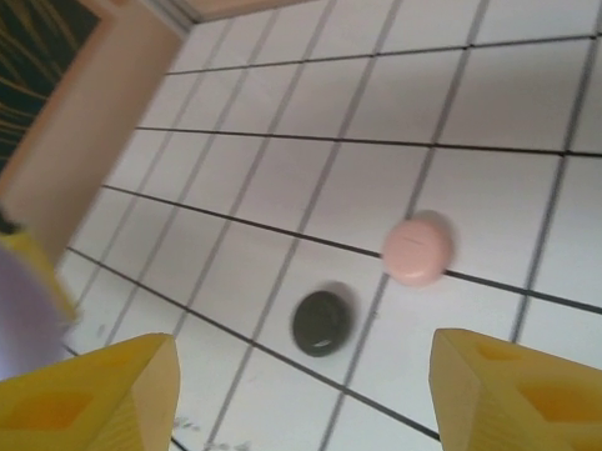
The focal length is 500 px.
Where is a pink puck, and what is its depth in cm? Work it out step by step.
Location: (416, 250)
Endpoints: (382, 249), (452, 249)
Size in the image = 452 − 382 = 70 px
Actual size ≈ 4.9 cm
Distance = focal length × actual size ÷ size in the image = 500 × 4.9 ÷ 70 = 35.0 cm
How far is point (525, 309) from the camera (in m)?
0.30
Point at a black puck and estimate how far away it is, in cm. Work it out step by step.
Location: (322, 316)
Endpoints: (321, 291), (321, 356)
Size in the image = 356 − 291 = 65 px
Actual size ≈ 4.7 cm
Distance = focal length × actual size ÷ size in the image = 500 × 4.7 ÷ 65 = 36.2 cm
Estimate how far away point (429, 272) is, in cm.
33.7
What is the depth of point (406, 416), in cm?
31.2
